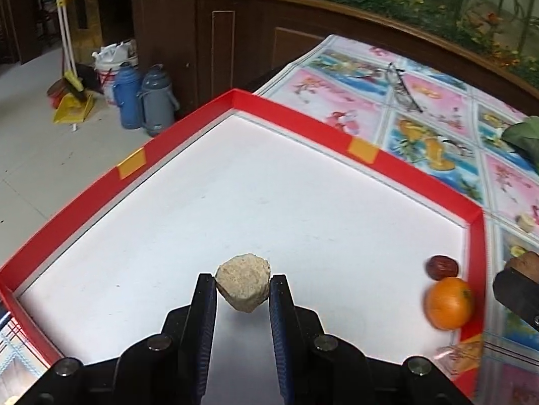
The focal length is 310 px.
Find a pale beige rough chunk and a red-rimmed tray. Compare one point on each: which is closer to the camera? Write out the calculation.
Pale beige rough chunk: at (243, 283), depth ≈ 11.5 cm
Red-rimmed tray: at (295, 124), depth ≈ 26.5 cm
Compare the depths: 11.5 < 26.5
Closer: pale beige rough chunk
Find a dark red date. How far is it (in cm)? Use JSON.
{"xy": [441, 266], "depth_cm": 17.7}
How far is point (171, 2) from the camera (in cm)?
113.7
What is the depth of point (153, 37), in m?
1.32
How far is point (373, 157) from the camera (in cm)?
24.1
